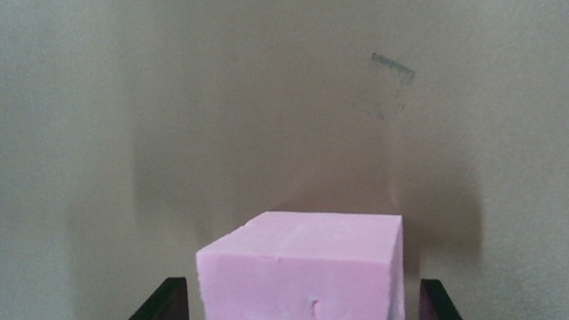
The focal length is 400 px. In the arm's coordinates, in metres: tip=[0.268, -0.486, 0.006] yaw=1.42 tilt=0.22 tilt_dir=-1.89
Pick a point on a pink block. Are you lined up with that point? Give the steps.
Pink block: pixel (303, 288)
Where the gripper would land: (303, 301)
Error right in the image ≈ 0.014 m
Error up in the image ≈ 0.024 m
Image right, in the arm's axes = (cos(yaw), sin(yaw)) = (cos(1.42), sin(1.42)) = (0.150, 0.989)
Image up, in the arm's axes = (-sin(yaw), cos(yaw)) = (-0.989, 0.150)
Move = error right * image right + error up * image up = 0.014 * (0.150, 0.989) + 0.024 * (-0.989, 0.150) = (-0.022, 0.017) m
New position = tip + move = (0.268, -0.486) + (-0.022, 0.017) = (0.246, -0.469) m
Distance to move = sqrt((-0.022)^2 + 0.017^2) = 0.028 m
Lined up (within 0.02 m)? 0.028 >= 0.02, so no
